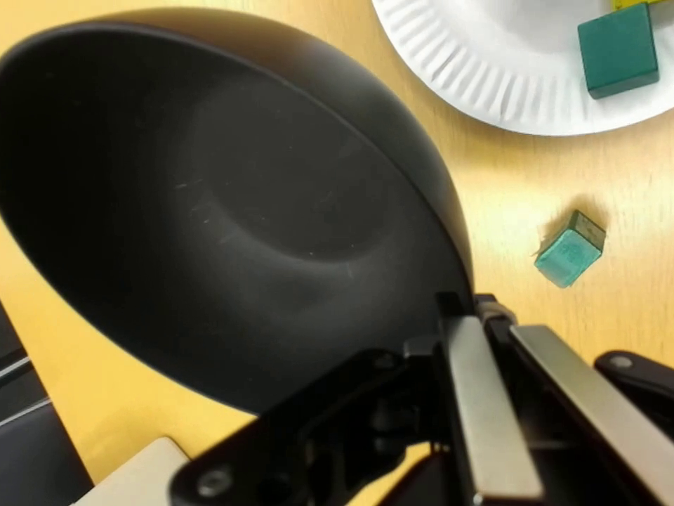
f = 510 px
Input: camera to point (x=540, y=485) distance pls
Output: About 7.2 centimeters
Input: Figure out whether point (x=50, y=348) or point (x=270, y=298) is nearer the camera.
Output: Point (x=270, y=298)
Input: Which is nearer to us in this shot, point (x=486, y=394) or point (x=508, y=152)?
Output: Point (x=486, y=394)
Input: Give me the range from the camera to point (x=510, y=143).
Output: About 31.7 centimeters
Input: How far is point (x=50, y=348) away from point (x=270, y=298)?
Output: About 61.7 centimeters
Input: Guess how far point (x=427, y=289) is from the lens.
Output: About 20.2 centimeters
Input: How much distance lies between point (x=510, y=143) and point (x=540, y=485), point to point?
Output: About 27.7 centimeters
